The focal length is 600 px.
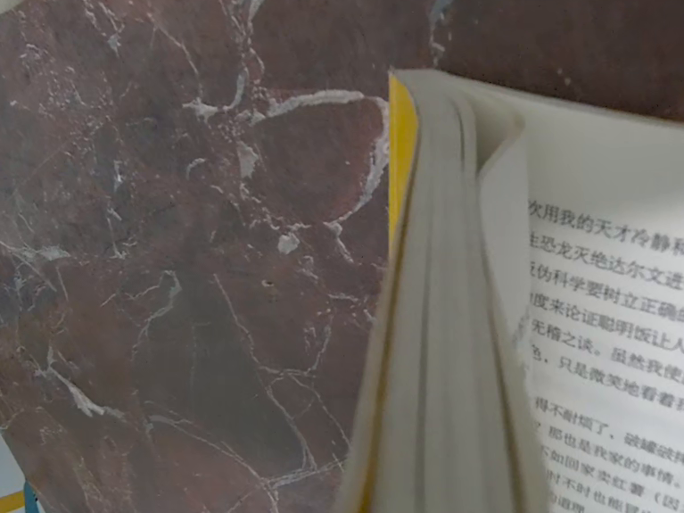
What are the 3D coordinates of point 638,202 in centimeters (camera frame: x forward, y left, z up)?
(13.2, -7.0, 1.2)

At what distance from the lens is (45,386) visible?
0.480 meters

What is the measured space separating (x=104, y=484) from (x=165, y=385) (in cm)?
17.9

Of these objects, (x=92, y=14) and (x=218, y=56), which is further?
(x=92, y=14)

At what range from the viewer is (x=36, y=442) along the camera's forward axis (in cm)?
55.3

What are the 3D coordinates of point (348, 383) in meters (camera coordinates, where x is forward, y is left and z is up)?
(0.242, -0.004, -0.047)

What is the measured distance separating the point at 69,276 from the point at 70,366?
8.1 cm

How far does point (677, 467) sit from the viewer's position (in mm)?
148

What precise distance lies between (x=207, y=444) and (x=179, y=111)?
17.7 centimetres

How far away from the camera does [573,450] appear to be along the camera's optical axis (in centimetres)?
16.6

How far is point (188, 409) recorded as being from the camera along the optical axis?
1.128 feet

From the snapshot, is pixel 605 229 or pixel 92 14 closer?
pixel 605 229

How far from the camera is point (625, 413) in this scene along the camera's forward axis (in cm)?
15.2

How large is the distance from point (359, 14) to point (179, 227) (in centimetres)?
13.9

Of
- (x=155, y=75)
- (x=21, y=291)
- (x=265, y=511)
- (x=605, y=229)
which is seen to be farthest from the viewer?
(x=21, y=291)

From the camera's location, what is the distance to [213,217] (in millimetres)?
260

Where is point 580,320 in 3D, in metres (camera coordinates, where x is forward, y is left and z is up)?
(0.150, -0.064, -0.016)

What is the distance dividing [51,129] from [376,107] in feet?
0.671

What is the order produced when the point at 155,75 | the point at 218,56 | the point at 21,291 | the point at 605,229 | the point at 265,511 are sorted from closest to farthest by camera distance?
1. the point at 605,229
2. the point at 218,56
3. the point at 155,75
4. the point at 265,511
5. the point at 21,291

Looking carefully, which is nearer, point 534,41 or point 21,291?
point 534,41

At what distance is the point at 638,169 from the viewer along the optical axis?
0.426 ft

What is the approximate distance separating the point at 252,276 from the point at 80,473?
1.110 feet

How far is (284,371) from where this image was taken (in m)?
0.269
